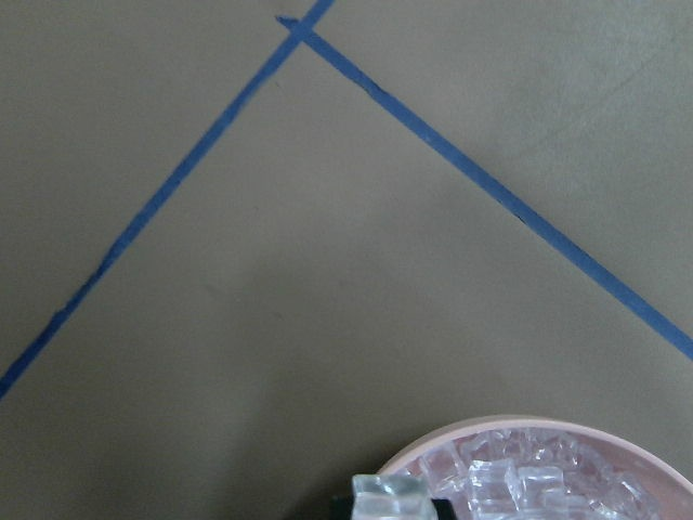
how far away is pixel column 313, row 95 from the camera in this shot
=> 0.338 m
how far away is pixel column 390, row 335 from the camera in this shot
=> 0.328 m
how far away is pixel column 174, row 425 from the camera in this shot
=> 0.340 m
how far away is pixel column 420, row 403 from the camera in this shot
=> 0.325 m
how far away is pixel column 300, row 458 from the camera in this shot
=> 0.331 m
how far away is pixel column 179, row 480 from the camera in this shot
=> 0.339 m
